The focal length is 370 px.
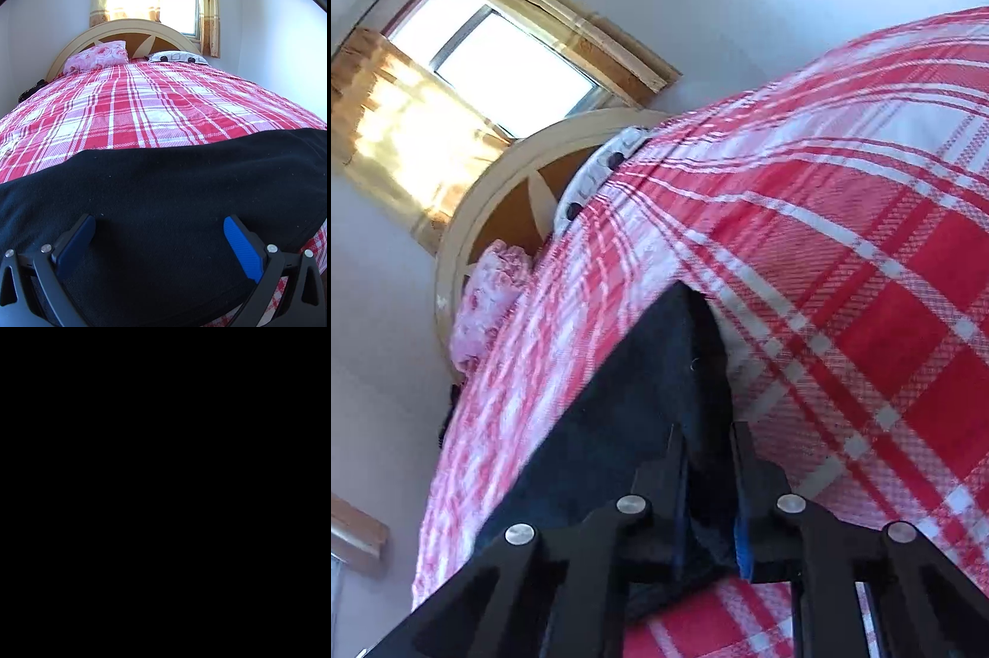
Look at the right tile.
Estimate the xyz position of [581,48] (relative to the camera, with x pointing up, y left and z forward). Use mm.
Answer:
(1345, 431, 1351)

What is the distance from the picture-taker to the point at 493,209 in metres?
1.628

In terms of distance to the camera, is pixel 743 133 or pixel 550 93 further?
pixel 550 93

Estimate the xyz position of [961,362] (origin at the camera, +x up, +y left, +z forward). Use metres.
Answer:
(-0.010, -0.089, 0.082)

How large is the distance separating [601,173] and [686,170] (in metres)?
0.943

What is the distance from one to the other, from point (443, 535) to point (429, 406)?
1859mm

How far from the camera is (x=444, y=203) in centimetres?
159.1

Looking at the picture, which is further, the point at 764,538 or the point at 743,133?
the point at 743,133

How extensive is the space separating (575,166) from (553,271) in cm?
92.6

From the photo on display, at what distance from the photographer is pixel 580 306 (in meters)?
0.514

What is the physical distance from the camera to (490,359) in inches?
43.92

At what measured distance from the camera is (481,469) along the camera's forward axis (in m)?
0.497

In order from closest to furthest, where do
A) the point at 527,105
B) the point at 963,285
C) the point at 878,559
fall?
1. the point at 878,559
2. the point at 963,285
3. the point at 527,105

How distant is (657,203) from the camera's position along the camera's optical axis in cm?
54.1

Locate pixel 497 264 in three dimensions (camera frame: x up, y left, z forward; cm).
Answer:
(26.0, 66.9, 137.0)

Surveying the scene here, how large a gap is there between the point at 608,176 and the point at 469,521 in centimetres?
127.5

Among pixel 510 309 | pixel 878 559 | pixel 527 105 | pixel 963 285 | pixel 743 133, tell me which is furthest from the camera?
pixel 527 105

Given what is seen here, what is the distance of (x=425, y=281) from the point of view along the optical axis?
1750 millimetres

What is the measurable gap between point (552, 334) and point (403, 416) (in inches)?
83.68

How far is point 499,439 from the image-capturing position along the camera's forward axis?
0.492 metres

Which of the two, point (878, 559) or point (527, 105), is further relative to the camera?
point (527, 105)

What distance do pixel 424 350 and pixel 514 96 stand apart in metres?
1.512

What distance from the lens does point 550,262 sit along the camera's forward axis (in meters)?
1.171
